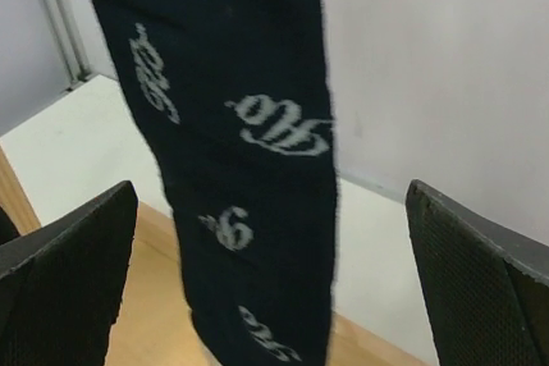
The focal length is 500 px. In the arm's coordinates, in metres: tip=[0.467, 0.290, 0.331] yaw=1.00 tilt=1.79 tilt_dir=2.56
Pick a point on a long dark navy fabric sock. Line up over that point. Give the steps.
Long dark navy fabric sock: at (206, 0)
Going straight down, the gripper lands at: (277, 334)
Gap right in the picture ≈ -0.015 m
Gap up in the picture ≈ 0.021 m
Picture right, in the arm's axes = (cos(yaw), sin(yaw)) = (cos(1.00), sin(1.00)) = (0.540, 0.841)
Picture up, in the arm's axes = (-sin(yaw), cos(yaw)) = (-0.841, 0.540)
Move = gap right × picture right + gap up × picture up = -0.015 × (0.540, 0.841) + 0.021 × (-0.841, 0.540) = (-0.026, -0.001) m
Goal = tip + move = (0.467, 0.290) + (-0.026, -0.001) = (0.441, 0.289) m
Distance to move = √((-0.026)² + (-0.001)²) = 0.026 m
Lined up before moving (within 0.02 m)? 0.026 ≥ 0.02, so no
